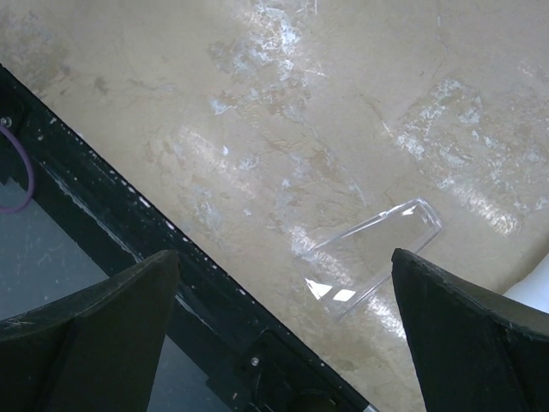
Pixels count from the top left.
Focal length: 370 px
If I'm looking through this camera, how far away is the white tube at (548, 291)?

11.6 inches

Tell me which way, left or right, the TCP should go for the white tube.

right

